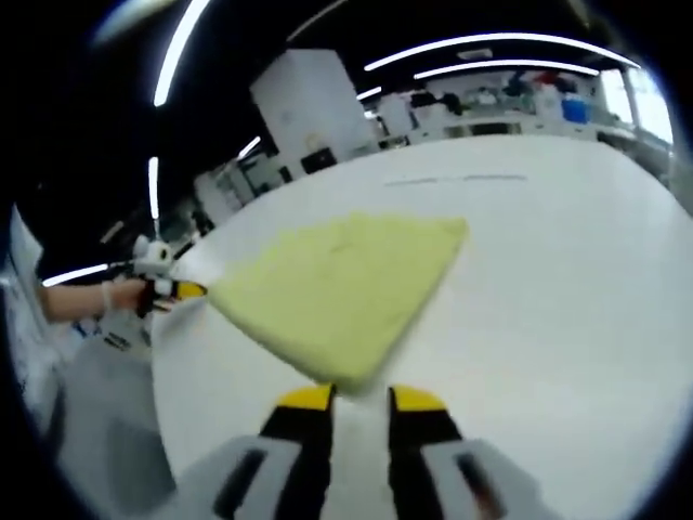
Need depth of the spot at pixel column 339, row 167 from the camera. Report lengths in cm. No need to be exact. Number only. 112
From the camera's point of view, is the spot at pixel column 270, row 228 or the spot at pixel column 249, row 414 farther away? spot at pixel column 270, row 228
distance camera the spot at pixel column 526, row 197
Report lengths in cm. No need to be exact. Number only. 23
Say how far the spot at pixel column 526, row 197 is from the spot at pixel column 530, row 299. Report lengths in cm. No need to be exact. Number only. 20
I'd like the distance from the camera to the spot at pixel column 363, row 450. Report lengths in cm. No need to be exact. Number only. 10
